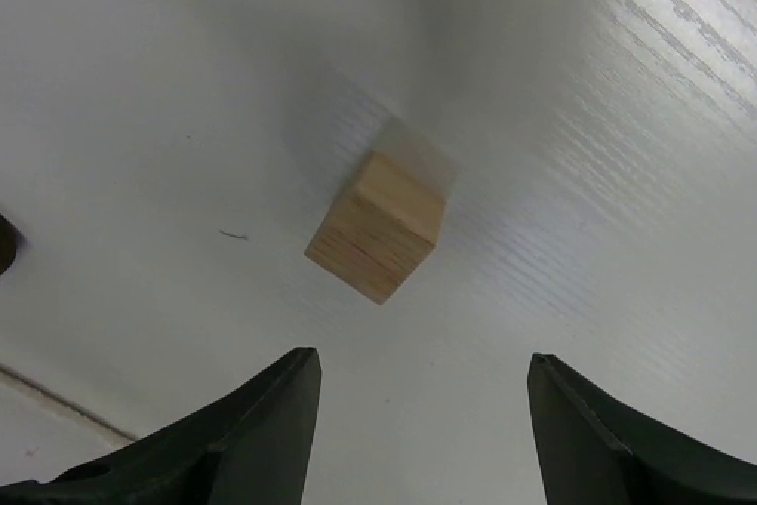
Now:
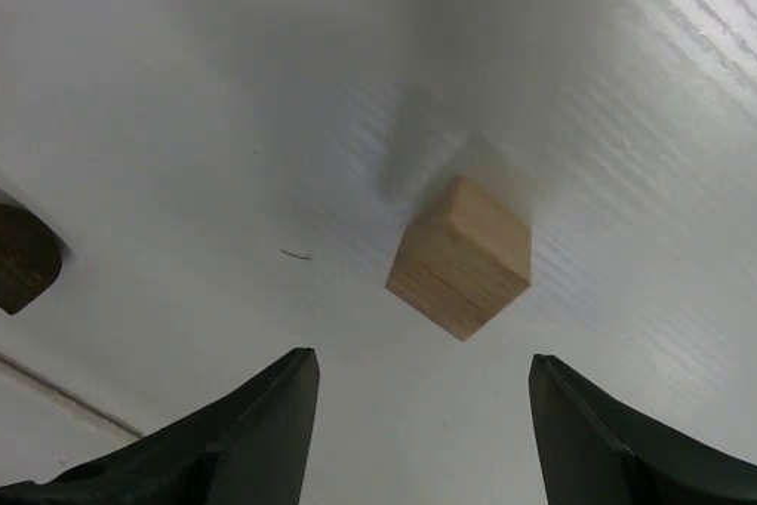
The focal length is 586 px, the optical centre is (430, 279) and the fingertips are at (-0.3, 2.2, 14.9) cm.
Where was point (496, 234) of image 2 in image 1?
[404, 201]
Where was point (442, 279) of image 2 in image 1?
[353, 243]
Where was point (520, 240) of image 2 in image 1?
[431, 209]
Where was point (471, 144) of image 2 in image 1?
[389, 124]
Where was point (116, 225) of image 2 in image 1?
[65, 213]
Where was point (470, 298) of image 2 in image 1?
[381, 261]
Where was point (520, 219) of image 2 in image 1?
[435, 192]
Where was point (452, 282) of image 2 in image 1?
[363, 246]
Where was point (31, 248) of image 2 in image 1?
out of view
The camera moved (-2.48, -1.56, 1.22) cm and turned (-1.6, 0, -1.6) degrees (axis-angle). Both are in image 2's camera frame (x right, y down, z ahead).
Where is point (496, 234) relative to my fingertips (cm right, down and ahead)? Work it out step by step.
Same point in image 1: (404, 201)
Lens distortion: small
Corrected for the turn = (404, 201) rotated by (1.6, 0, 1.6) degrees = (406, 184)
Shift in x = 406 - 496 = -90 px
Pixels from centre = 406 - 430 = -24 px
Depth = (focal length * move right - pixels from centre * move ahead) / shift = (586 * (-2.48) - (-24) * 1.22) / (-90) = (-1453.28 - (-29.28)) / (-90) = -1424 / (-90) = 15.8 cm
Right of the camera = (x - centre x) * depth / focal length = (496 - 430) * 15.8 / 586 = 1.8 cm
Down from the camera = (y - centre y) * depth / focal length = (234 - 279) * 15.8 / 586 = -1.2 cm
From the fingertips = (right, down, depth) - fingertips = (1.8, -1.2, 15.8) - (-0.3, 2.2, 14.9) = (2.1, -3.4, 0.9) cm
Would closing now pinch that exact spot? no
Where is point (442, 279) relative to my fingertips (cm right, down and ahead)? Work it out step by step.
Same point in image 1: (353, 243)
Lens distortion: small
Corrected for the turn = (353, 243) rotated by (1.6, 0, 1.6) degrees = (354, 224)
Shift in x = 354 - 442 = -88 px
Pixels from centre = 354 - 430 = -76 px
Depth = (focal length * move right - pixels from centre * move ahead) / shift = (586 * (-2.48) - (-76) * 1.22) / (-88) = (-1453.28 - (-92.72)) / (-88) = -1360.56 / (-88) = 15.5 cm
Right of the camera = (x - centre x) * depth / focal length = (442 - 430) * 15.5 / 586 = 0.3 cm
Down from the camera = (y - centre y) * depth / focal length = (279 - 279) * 15.5 / 586 = 0.0 cm
From the fingertips = (right, down, depth) - fingertips = (0.3, 0.0, 15.5) - (-0.3, 2.2, 14.9) = (0.6, -2.2, 0.6) cm
Would closing now pinch that exact spot? no
